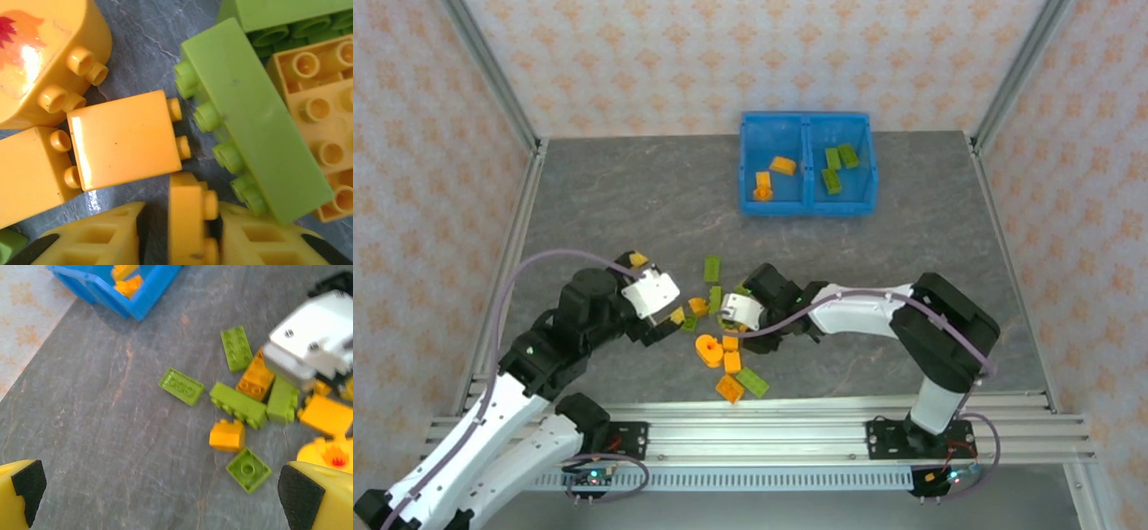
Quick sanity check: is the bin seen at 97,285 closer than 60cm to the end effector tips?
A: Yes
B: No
A
